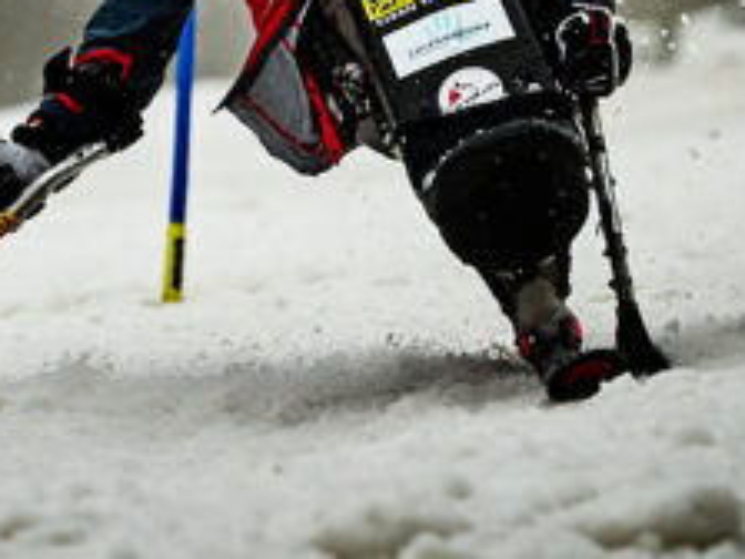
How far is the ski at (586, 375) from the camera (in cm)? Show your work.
Edge pixels: (549, 399), (620, 352)
Real size ≈ 11.0 cm
Apparent size = √((620 − 549)² + (399 − 352)²) = 85 px
Focal length ≈ 6700 px
Depth = focal length × real size / apparent size = 6700 × 11.0 / 85 = 867.1 cm
